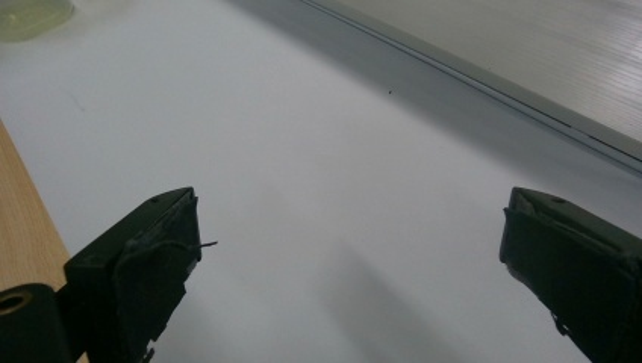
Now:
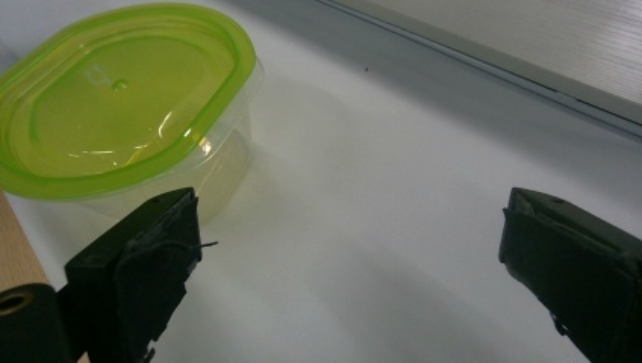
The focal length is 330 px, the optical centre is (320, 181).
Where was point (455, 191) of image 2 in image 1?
[472, 215]
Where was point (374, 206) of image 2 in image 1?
[395, 224]
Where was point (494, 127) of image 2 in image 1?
[510, 156]
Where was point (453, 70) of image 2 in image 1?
[472, 98]
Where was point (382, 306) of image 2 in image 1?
[401, 321]
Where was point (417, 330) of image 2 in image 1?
[434, 347]
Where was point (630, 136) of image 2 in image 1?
[638, 175]
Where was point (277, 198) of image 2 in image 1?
[301, 210]
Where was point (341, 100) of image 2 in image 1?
[364, 119]
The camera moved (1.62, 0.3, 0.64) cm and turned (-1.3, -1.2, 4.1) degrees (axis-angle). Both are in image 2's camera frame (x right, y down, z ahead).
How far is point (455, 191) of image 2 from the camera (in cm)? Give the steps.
Same point in image 1: (472, 215)
Lens distortion: small
With the camera's turn undone = (472, 215) rotated by (1.3, 1.2, -4.1) degrees = (482, 196)
Shift in x = 482 − 455 = 27 px
Pixels from centre = 482 − 320 = 162 px
Depth = (focal length × move right − pixels from centre × move ahead) ÷ shift = (330 × 1.62 − 162 × 0.64) ÷ 27 = (534.6 − 103.68) ÷ 27 = 430.92 ÷ 27 = 16.0 cm
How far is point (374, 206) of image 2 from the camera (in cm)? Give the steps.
Same point in image 1: (395, 224)
Lens distortion: small
With the camera's turn undone = (395, 224) rotated by (1.3, 1.2, -4.1) degrees = (405, 211)
Shift in x = 405 − 374 = 31 px
Pixels from centre = 405 − 320 = 85 px
Depth = (focal length × move right − pixels from centre × move ahead) ÷ shift = (330 × 1.62 − 85 × 0.64) ÷ 31 = (534.6 − 54.4) ÷ 31 = 480.2 ÷ 31 = 15.5 cm
